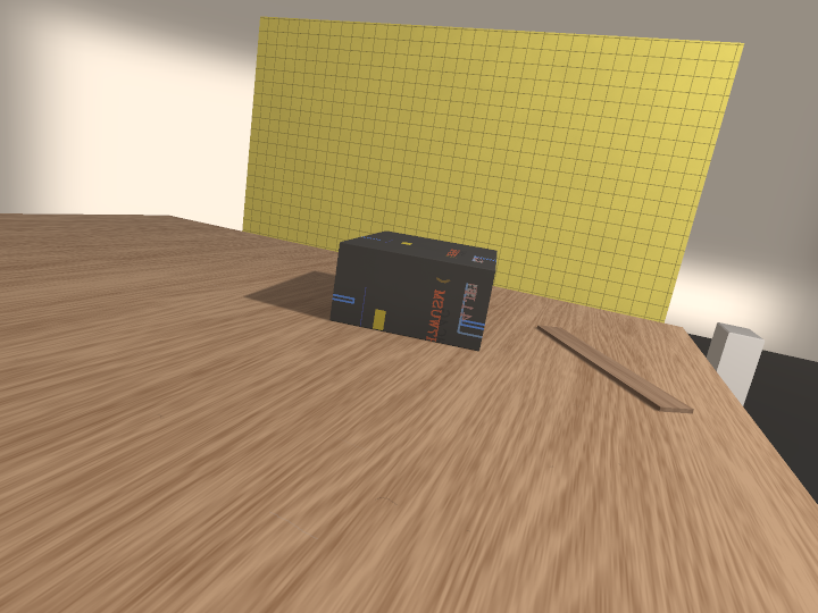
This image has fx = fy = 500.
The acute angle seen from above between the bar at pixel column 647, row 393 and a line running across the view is 79 deg.
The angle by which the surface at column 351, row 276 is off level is 90 deg.
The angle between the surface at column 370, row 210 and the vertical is 0 deg.
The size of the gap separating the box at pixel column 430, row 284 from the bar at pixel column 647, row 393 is 5.6 centimeters.
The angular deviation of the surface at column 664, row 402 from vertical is 88 deg.
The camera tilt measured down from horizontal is 13 deg.
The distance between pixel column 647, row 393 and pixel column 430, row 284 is 18.5 centimeters.
